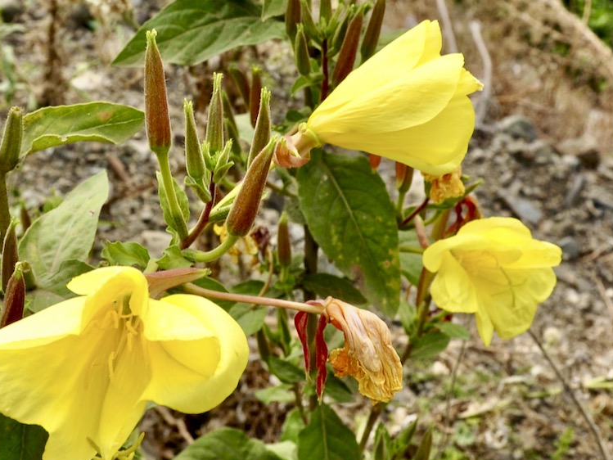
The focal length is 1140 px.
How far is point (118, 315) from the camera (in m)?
0.304
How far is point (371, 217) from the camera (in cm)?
37.9
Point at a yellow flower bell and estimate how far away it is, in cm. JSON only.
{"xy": [108, 363], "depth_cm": 30.4}
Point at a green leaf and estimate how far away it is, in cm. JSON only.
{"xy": [354, 222], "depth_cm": 38.2}
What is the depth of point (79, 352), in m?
0.303
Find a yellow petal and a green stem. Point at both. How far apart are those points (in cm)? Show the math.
Yellow petal: pixel (197, 359), depth ~ 28.6 cm
Green stem: pixel (171, 192), depth ~ 31.6 cm
Gap across the image ~ 4.4 cm
Depth gap = 31.6 - 28.6 = 3.0 cm
Straight-line distance = sqrt(gap across the image**2 + depth gap**2) = sqrt(4.4**2 + 3.0**2) = 5.3 cm
